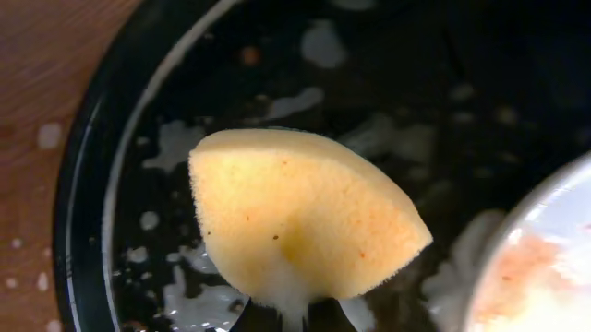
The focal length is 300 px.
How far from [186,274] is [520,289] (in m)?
0.165

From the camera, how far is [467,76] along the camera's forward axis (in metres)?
0.131

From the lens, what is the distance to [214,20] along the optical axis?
0.142 meters

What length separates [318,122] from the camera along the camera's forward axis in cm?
14.3

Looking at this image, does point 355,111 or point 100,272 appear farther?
point 100,272

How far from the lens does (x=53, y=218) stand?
175 millimetres

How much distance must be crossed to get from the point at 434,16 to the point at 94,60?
176 millimetres

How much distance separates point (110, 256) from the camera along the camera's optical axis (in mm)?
168

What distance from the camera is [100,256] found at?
0.168 metres

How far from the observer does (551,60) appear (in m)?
0.130

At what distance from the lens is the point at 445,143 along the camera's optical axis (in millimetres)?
134

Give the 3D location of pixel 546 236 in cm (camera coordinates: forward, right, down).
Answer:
(13.6, 11.4, 3.2)

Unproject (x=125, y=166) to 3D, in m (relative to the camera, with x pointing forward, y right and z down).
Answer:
(0.161, -0.093, 0.000)

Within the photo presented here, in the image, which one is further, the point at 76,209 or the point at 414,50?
the point at 76,209

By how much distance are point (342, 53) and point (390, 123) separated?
0.038 meters

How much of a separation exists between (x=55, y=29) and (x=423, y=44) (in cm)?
19.4

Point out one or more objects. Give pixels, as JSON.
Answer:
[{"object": "wet yellow sponge", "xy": [295, 221]}]
